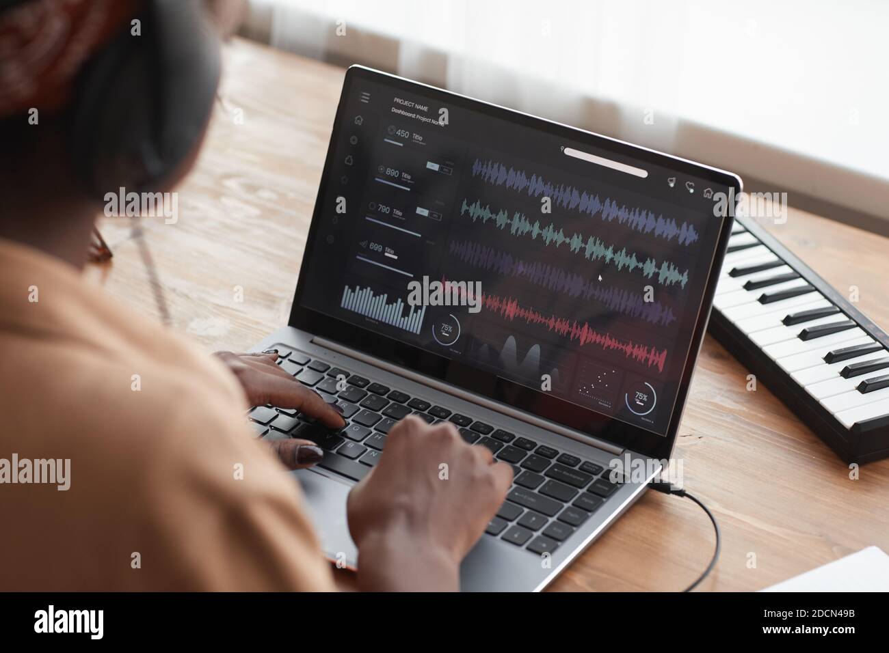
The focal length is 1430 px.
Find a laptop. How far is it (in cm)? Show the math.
Location: (498, 311)
Opposite edges: (431, 87), (569, 560)
Size in pixels = √((569 − 431)² + (560 − 87)²) = 493 px
Real size ≈ 36.9 cm
Depth = focal length × real size / size in pixels = 1430 × 36.9 / 493 = 107.0 cm
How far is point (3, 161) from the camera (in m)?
0.74
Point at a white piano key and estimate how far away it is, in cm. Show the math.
Location: (790, 330)
Opposite edges: (751, 340), (847, 317)
Size in pixels = √((847 − 751)² + (340 − 317)²) = 99 px
Real size ≈ 8.0 cm
Depth = focal length × real size / size in pixels = 1430 × 8.0 / 99 = 115.6 cm
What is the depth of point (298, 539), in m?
0.73
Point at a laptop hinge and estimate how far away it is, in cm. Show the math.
Location: (470, 397)
Opposite edges: (312, 339), (621, 451)
Size in pixels = √((621 − 312)² + (451 − 339)²) = 329 px
Real size ≈ 24.9 cm
Depth = focal length × real size / size in pixels = 1430 × 24.9 / 329 = 108.2 cm
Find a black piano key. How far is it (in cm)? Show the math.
Location: (771, 281)
Opposite edges: (744, 287), (799, 274)
Size in pixels = √((799 − 744)² + (287 − 274)²) = 57 px
Real size ≈ 4.8 cm
Depth = focal length × real size / size in pixels = 1430 × 4.8 / 57 = 120.4 cm
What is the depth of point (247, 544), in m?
0.71
